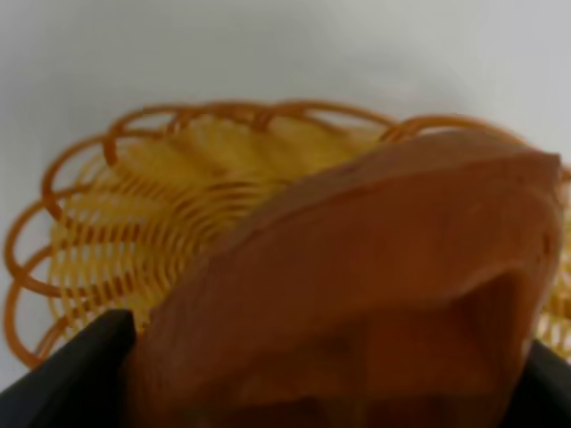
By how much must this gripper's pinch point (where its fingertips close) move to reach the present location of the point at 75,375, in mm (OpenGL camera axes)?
(-43, 1, 19)

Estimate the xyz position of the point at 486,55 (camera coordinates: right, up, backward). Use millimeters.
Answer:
(68, 54, -181)

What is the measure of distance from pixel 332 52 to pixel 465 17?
0.146 ft

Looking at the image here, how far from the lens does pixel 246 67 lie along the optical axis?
0.178 m

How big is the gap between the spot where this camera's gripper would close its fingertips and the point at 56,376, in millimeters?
51

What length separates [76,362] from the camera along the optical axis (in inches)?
4.05

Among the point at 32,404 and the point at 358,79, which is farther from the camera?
the point at 358,79

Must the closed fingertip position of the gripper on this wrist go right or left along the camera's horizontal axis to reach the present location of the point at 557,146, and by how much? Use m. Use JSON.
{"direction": "right", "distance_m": 0.085}

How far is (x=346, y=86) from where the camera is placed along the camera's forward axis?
182mm

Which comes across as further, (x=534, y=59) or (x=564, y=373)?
(x=534, y=59)

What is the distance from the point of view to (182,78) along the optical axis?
0.178 metres

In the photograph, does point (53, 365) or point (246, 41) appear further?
point (246, 41)

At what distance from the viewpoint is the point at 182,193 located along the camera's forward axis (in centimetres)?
19.0

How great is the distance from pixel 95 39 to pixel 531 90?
0.143 m

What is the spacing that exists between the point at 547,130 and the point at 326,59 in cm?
7.7

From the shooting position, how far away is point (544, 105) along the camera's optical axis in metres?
0.179

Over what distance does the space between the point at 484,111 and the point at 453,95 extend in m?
0.012

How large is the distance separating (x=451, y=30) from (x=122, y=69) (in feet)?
0.355

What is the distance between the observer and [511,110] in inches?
7.11

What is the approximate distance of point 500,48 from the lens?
180 millimetres

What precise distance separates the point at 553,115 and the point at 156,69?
5.15 inches

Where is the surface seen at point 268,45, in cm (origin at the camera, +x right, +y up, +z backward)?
(-0.5, 5.6, -17.7)

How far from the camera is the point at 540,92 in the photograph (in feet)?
0.587

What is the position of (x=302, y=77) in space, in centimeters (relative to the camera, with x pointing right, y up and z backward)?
(0.6, 4.7, -18.0)

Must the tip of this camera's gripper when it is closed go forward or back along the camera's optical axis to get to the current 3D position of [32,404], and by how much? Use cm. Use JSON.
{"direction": "back", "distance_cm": 2.4}
